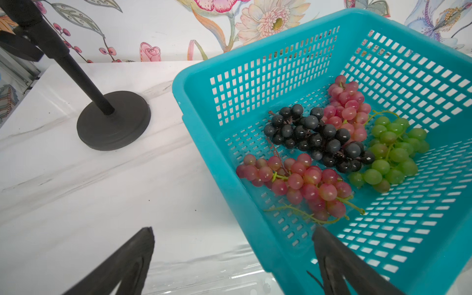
Would cropping away the left half of this picture keep the part of the teal basket at pixel x=410, y=237 in view?
A. yes
B. no
A.
Does dragging the black stand at pixel x=113, y=120 leftward take it away from the middle of the image?
A. no
B. yes
B.
